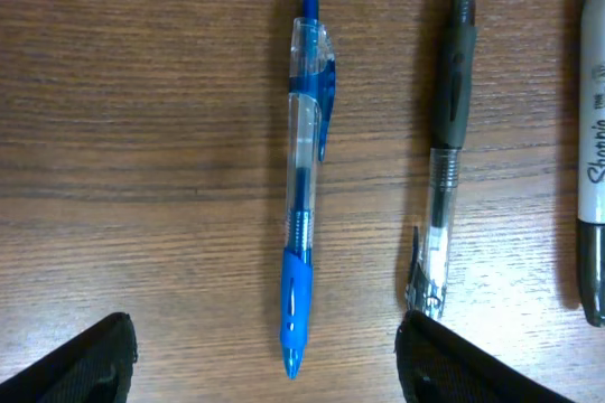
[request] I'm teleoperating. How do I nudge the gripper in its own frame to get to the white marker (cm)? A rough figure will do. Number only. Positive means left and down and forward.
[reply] [-12, -7, 7]
